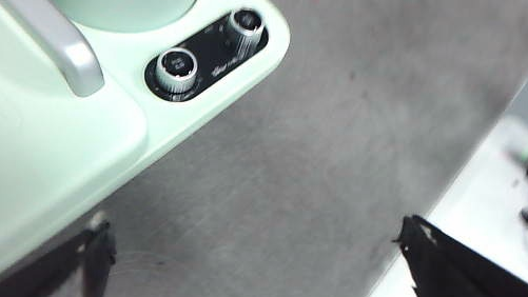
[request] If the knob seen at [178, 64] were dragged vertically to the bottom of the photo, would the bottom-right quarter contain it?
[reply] no
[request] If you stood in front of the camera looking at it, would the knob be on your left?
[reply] no
